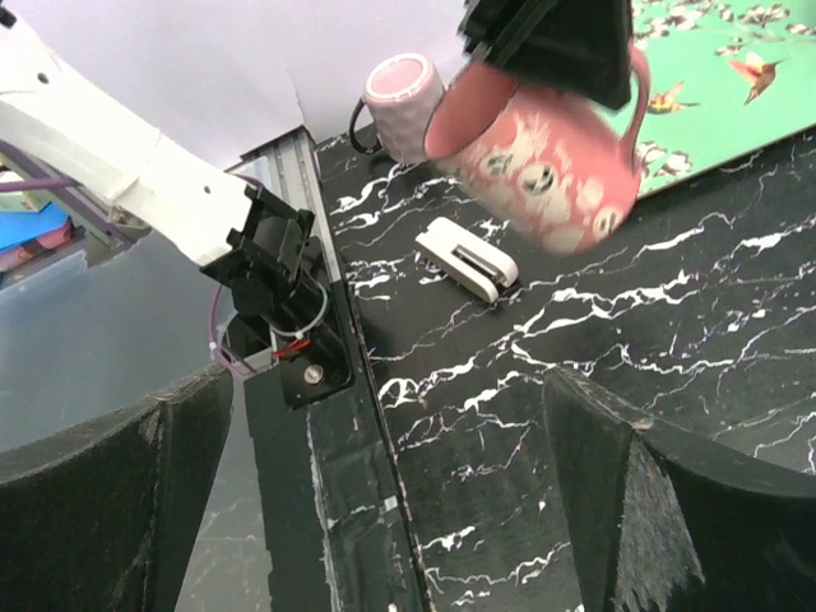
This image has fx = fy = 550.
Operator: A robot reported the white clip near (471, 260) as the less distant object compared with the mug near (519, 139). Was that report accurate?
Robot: no
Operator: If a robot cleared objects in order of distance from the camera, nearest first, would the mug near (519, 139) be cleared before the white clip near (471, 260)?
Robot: yes
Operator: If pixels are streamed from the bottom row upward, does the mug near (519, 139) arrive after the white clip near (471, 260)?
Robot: yes
